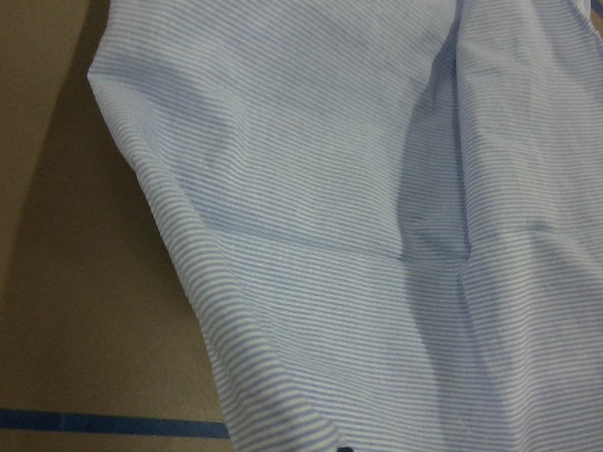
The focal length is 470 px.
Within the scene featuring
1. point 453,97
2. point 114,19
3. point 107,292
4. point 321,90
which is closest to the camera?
point 114,19

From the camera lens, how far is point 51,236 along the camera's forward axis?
0.226m

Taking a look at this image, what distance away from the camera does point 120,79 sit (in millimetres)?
218

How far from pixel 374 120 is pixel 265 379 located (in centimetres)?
17.6

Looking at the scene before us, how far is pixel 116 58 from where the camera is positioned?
215 millimetres

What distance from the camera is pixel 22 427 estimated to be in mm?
218

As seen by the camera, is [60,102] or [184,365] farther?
[184,365]

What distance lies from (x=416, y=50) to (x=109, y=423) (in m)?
0.268

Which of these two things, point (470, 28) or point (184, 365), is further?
point (470, 28)

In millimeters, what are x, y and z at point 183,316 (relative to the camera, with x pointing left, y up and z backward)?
(64, -49, -254)

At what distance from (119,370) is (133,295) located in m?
0.039

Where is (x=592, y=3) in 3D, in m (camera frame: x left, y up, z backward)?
(-0.251, 0.192, -0.404)

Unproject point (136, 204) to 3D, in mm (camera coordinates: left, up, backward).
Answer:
(85, 11, -240)

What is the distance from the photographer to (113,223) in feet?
0.776

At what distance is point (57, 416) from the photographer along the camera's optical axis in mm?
225

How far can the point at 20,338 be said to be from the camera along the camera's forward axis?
22.2 cm

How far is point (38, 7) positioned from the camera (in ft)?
0.696

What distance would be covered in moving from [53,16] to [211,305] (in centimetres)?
15.8

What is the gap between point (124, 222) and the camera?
9.38 inches

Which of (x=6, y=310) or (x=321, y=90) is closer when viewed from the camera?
(x=6, y=310)

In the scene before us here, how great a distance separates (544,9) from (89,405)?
1.235ft

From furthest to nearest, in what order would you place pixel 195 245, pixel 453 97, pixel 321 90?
pixel 453 97 → pixel 321 90 → pixel 195 245
